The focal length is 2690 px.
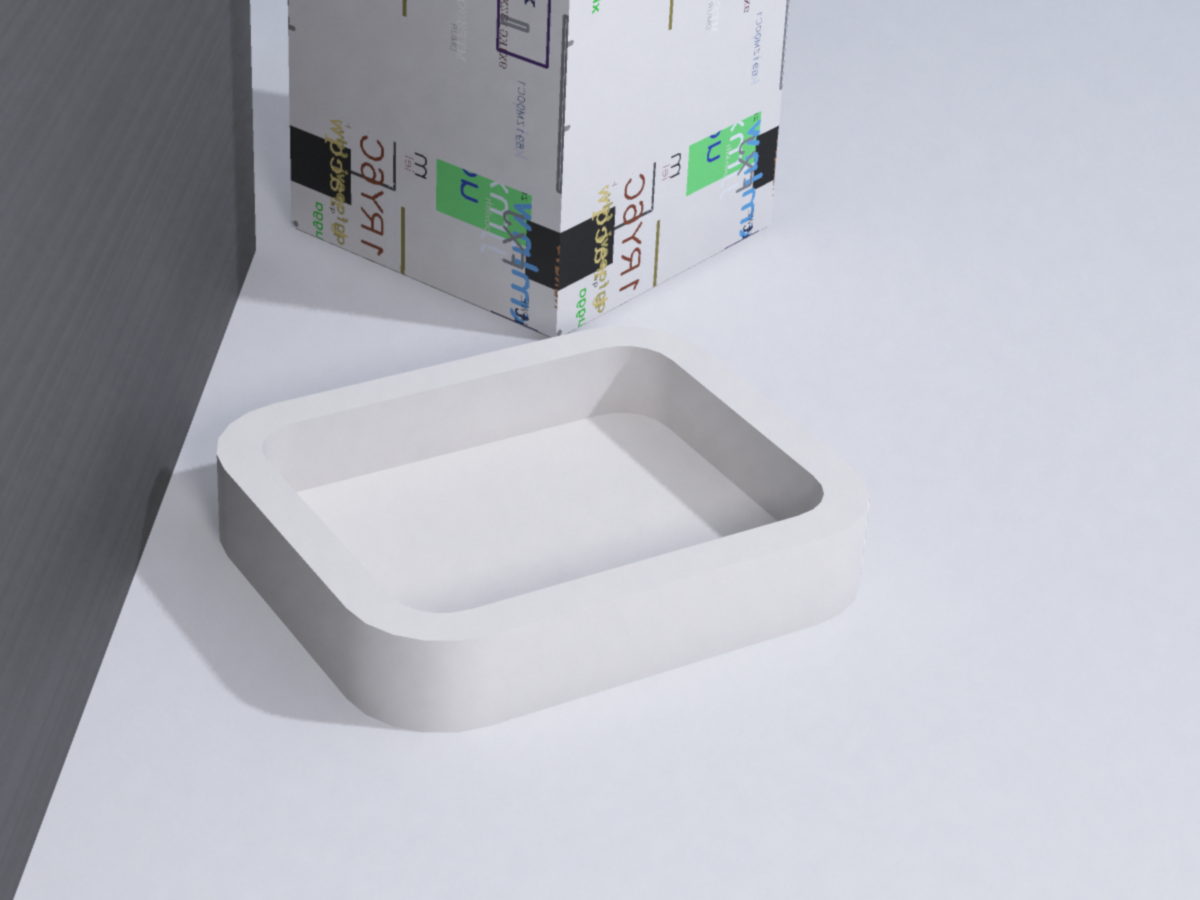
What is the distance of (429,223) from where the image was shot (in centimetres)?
51.8

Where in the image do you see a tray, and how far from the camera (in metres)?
(535, 514), 0.449 metres

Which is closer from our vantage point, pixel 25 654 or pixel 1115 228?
pixel 25 654

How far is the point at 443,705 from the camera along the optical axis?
1.307 feet

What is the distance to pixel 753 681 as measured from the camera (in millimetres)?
416

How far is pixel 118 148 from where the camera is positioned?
40.0 cm

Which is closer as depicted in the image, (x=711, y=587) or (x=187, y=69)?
(x=711, y=587)

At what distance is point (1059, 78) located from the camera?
2.073 ft

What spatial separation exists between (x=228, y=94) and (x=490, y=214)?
0.054m

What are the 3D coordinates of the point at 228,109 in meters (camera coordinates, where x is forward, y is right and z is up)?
(0.493, -0.068, 0.062)

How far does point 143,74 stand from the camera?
1.361 ft

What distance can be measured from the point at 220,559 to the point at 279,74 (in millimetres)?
204

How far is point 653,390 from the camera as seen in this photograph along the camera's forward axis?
1.561 feet

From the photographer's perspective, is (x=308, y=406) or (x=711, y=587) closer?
(x=711, y=587)

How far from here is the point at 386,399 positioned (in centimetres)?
45.3

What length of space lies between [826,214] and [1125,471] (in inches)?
4.37

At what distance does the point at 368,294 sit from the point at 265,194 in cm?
5.0

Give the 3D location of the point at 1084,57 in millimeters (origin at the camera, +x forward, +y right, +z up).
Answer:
(644, 116, 94)
